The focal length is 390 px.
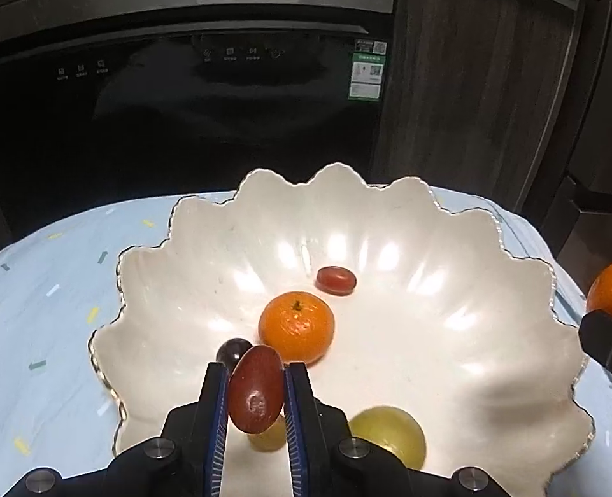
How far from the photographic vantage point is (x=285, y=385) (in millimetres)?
107

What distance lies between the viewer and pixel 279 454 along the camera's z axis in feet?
0.630

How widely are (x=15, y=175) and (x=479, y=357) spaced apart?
61.7cm

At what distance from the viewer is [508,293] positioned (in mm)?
251

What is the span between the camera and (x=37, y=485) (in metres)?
0.051

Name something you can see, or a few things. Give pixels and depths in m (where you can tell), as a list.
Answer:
- dark grape (232, 349)
- red cherry tomato (337, 280): 0.277 m
- yellow-green fruit (389, 436): 0.161 m
- cloth-covered table (18, 351): 0.214 m
- white scalloped bowl (482, 351): 0.247 m
- oblong red tomato (256, 396): 0.106 m

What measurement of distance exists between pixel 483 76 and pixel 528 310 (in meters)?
0.401

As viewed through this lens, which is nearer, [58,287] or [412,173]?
[58,287]

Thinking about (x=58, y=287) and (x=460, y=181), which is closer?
(x=58, y=287)

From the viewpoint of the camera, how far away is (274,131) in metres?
0.507

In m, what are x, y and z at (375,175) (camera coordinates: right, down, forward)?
(0.106, -0.111, 0.581)

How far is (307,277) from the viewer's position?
11.40 inches

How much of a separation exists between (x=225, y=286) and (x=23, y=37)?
0.416 meters

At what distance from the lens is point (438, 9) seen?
419mm

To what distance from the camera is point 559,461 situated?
14.4 centimetres

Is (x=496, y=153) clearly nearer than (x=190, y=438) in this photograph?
No

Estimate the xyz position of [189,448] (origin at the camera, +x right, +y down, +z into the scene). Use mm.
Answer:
(-24, 42, 72)

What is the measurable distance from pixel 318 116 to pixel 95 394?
1.402 ft
